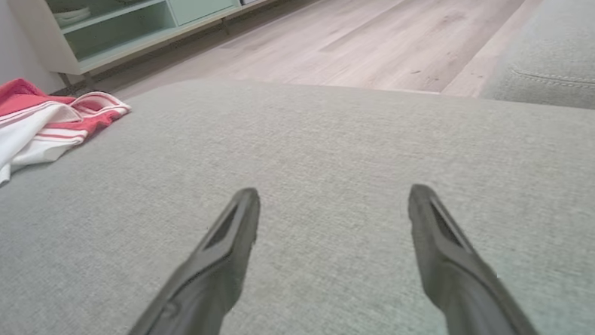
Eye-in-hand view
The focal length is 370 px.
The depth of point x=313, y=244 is 17.5 cm.
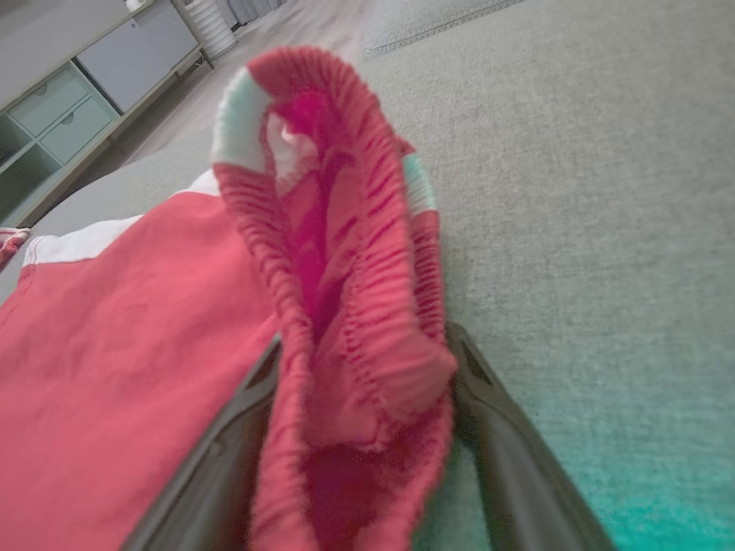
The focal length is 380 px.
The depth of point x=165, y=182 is 28.2 cm.
